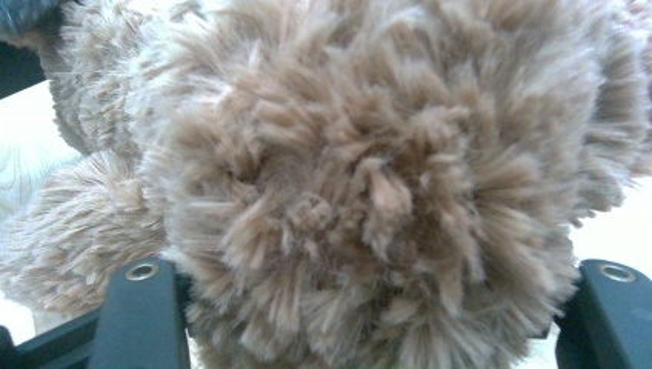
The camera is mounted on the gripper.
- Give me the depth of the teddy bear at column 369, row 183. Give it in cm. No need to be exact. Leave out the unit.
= 6
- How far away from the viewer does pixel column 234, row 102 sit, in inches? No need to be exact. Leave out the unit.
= 3
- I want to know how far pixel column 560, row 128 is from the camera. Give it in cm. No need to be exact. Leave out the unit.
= 6
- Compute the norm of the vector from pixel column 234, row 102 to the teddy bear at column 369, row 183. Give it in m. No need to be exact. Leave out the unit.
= 0.03
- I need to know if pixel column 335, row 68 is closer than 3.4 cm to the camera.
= no
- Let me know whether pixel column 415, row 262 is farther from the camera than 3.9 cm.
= yes
